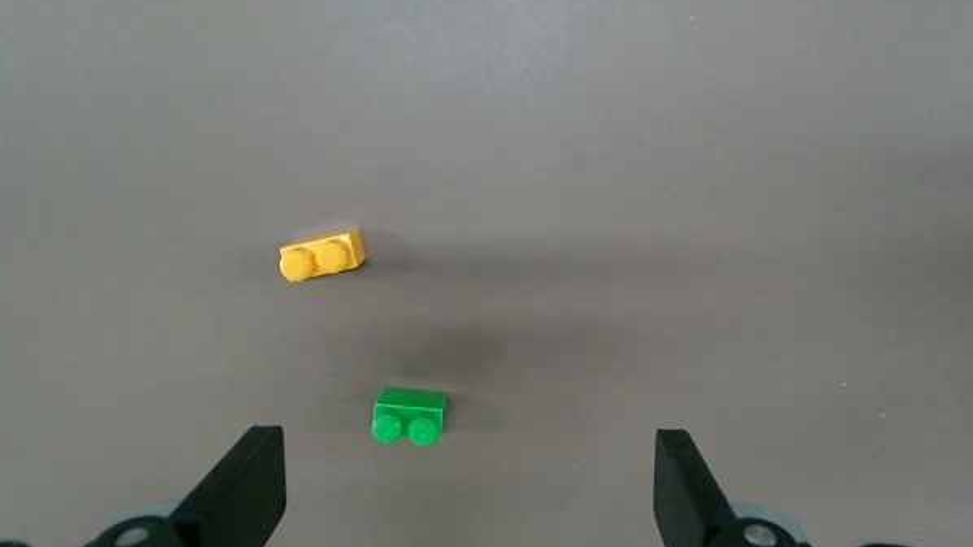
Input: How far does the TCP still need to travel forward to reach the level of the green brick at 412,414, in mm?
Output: ~387mm
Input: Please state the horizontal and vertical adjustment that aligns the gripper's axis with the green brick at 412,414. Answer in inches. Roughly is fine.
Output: left: 3in and down: 6in
